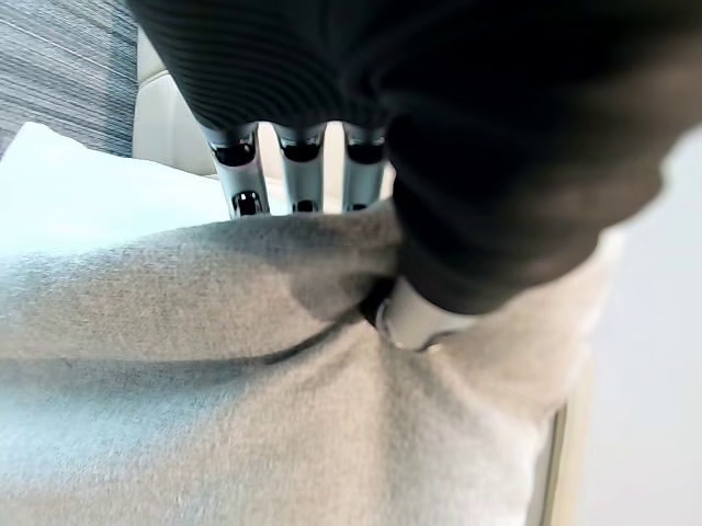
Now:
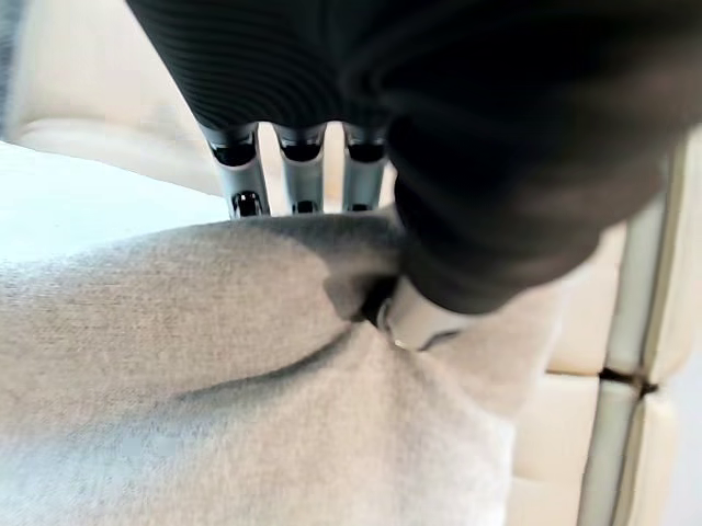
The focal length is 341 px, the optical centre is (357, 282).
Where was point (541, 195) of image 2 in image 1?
on the gripper
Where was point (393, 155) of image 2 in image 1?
on the gripper
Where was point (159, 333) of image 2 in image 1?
moved
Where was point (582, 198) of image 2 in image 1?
on the gripper
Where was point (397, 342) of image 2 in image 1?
moved
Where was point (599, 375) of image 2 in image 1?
hidden
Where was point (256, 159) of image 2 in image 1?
on the gripper
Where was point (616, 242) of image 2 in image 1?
hidden
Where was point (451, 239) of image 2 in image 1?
on the gripper
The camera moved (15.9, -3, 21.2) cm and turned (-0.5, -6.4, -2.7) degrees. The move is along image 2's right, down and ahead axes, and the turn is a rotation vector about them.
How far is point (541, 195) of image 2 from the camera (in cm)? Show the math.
Same point in image 1: it moves with the camera, so can't triangulate
Depth by eye ≈ 5.4 cm
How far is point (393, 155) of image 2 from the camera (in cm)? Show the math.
Same point in image 1: it moves with the camera, so can't triangulate
Depth by eye ≈ 6.5 cm
